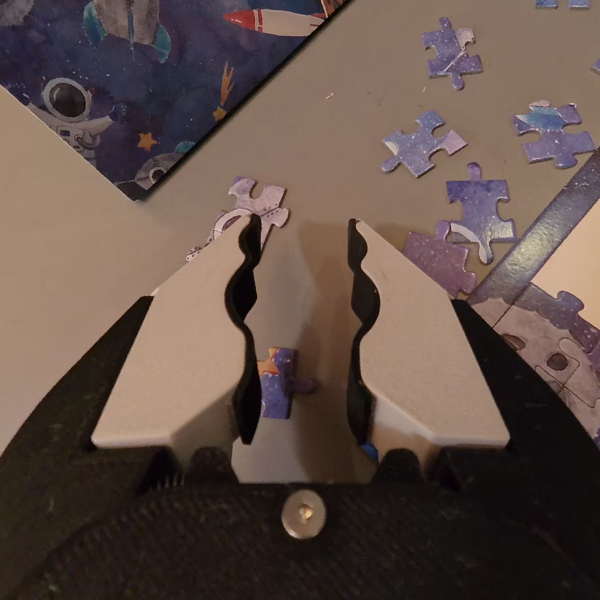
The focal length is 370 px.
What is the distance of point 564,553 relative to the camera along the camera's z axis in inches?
2.08

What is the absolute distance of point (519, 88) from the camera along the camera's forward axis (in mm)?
175

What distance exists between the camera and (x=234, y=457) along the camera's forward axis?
15.5cm

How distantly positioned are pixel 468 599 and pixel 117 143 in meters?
0.188

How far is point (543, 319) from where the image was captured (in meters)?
0.150

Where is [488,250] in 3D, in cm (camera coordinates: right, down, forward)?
(8.3, -2.3, 15.9)

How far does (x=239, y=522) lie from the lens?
0.053m

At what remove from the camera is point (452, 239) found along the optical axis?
163 mm

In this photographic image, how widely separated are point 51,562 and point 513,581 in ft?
0.186

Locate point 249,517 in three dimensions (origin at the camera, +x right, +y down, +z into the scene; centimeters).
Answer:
(-0.7, 2.8, 5.4)

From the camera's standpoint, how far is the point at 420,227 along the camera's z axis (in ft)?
0.545

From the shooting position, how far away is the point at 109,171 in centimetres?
16.8

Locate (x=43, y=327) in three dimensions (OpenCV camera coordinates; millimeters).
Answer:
(-119, 11, 178)

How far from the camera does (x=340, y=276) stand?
16.6 cm

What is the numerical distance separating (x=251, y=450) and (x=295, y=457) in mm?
18
